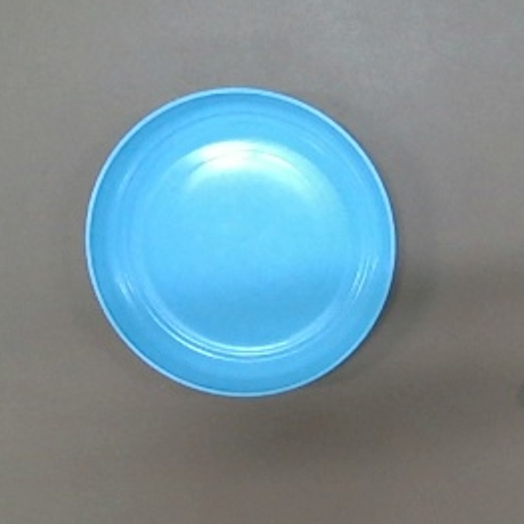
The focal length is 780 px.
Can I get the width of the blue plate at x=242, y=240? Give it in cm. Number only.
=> 19.8
